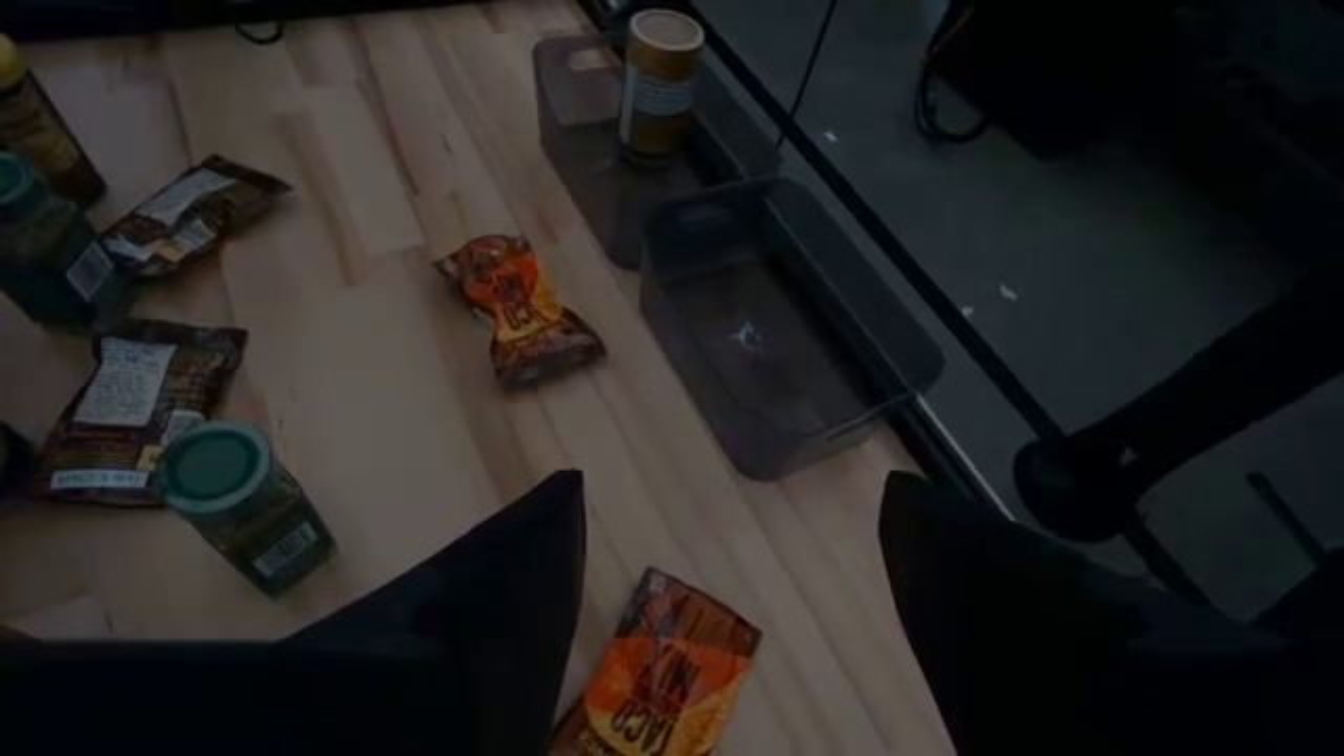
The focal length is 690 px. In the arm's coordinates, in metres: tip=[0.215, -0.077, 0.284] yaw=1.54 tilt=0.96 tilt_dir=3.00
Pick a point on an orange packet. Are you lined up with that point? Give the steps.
Orange packet: pixel (656, 677)
Going straight down, the gripper lands at: (611, 731)
Gap right in the image ≈ 0.023 m
Gap up in the image ≈ 0.027 m
Image right, in the arm's axes = (cos(yaw), sin(yaw)) = (cos(1.54), sin(1.54)) = (0.031, 1.000)
Image up, in the arm's axes = (-sin(yaw), cos(yaw)) = (-1.000, 0.031)
Move = gap right × image right + gap up × image up = 0.023 × (0.031, 1.000) + 0.027 × (-1.000, 0.031) = (-0.026, 0.024) m
New position = tip + move = (0.215, -0.077) + (-0.026, 0.024) = (0.189, -0.053) m
Distance to move = √((-0.026)² + 0.024²) = 0.035 m
Lined up (within 0.02 m)? 0.035 ≥ 0.02, so no
